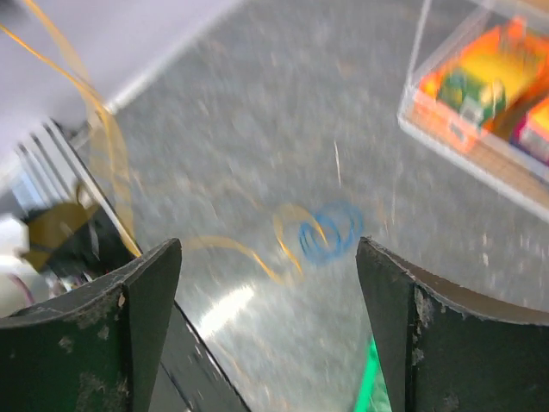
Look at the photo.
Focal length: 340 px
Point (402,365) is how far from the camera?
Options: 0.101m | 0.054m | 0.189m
0.101m
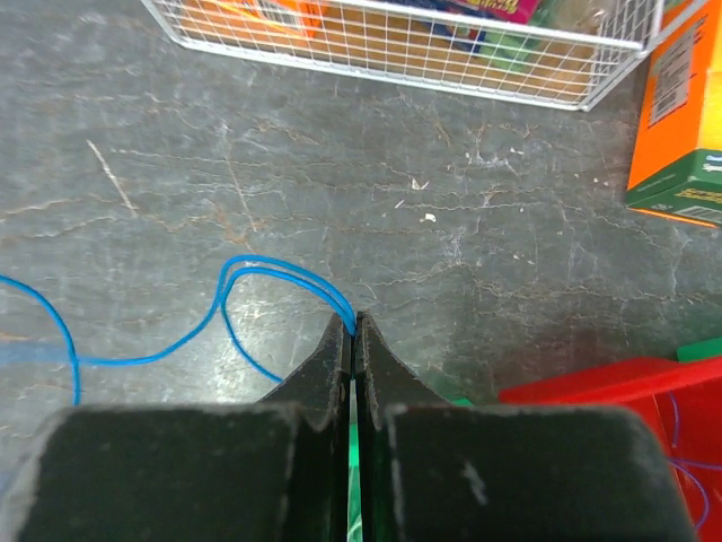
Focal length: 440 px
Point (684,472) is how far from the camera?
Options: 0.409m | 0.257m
0.257m
